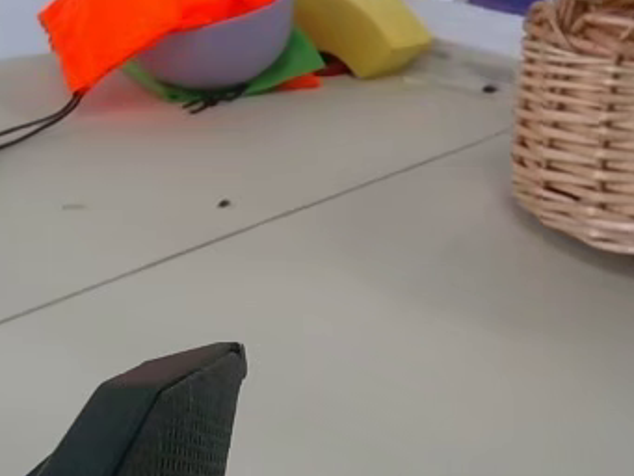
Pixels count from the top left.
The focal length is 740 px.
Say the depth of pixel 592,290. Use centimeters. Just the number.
31.1
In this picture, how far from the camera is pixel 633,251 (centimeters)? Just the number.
31.4
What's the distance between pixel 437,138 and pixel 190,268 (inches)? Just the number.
9.0
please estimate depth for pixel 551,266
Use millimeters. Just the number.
332
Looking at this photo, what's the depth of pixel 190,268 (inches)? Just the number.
13.3
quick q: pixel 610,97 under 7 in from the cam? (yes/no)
no
